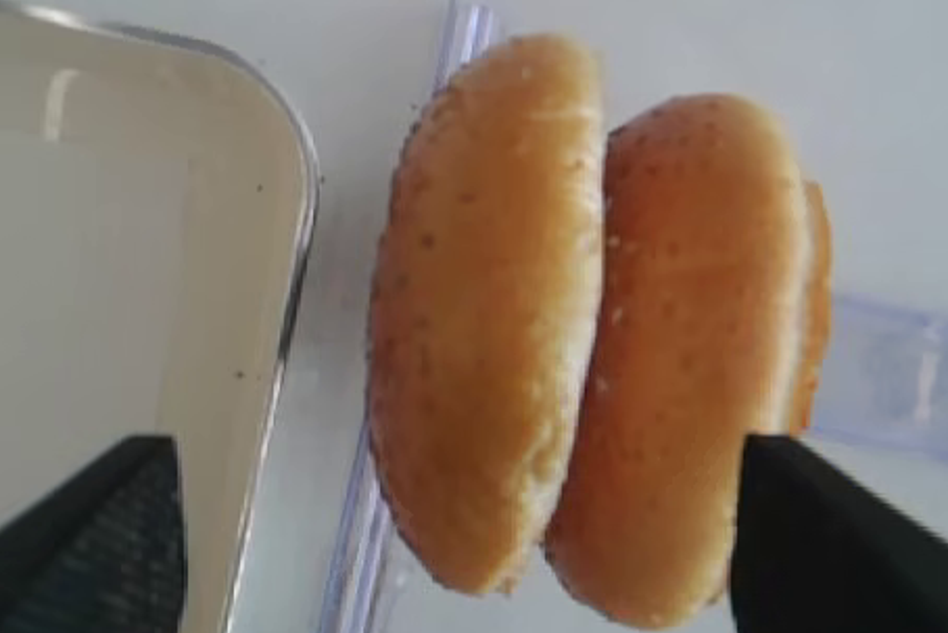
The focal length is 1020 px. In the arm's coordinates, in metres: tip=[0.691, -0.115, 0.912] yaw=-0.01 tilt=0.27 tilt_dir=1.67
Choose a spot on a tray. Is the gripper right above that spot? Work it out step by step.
Tray: at (53, 209)
Going straight down, the gripper lands at: (460, 468)
Offset right in the picture: about -0.096 m
Offset up in the picture: about 0.030 m
Picture right, in the arm's axes = (cos(yaw), sin(yaw)) = (cos(-0.01), sin(-0.01)) = (1.000, -0.010)
Picture up, in the arm's axes = (-sin(yaw), cos(yaw)) = (0.010, 1.000)
Move = offset right * picture right + offset up * picture up = -0.096 * (1.000, -0.010) + 0.030 * (0.010, 1.000) = (-0.096, 0.031) m
Goal = tip + move = (0.691, -0.115) + (-0.096, 0.031) = (0.595, -0.084) m
Length of the move = sqrt((-0.096)^2 + 0.031^2) = 0.101 m
Lined up (within 0.02 m)? 0.101 >= 0.02, so no
